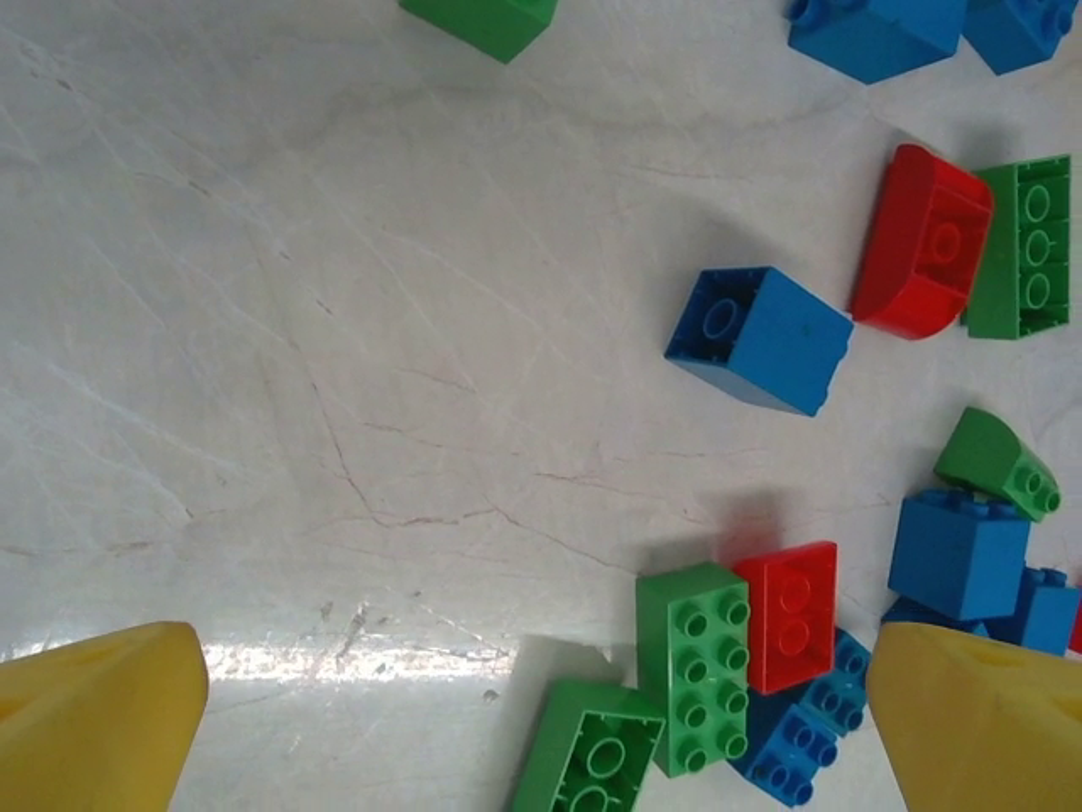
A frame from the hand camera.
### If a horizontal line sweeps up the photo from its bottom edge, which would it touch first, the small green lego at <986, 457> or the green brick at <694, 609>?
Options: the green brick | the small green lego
the green brick

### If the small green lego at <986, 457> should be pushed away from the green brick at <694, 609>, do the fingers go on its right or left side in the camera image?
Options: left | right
left

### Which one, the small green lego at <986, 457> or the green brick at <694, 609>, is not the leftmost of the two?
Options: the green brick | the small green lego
the small green lego

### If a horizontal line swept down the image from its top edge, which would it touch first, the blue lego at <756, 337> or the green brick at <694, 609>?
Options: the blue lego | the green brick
the blue lego

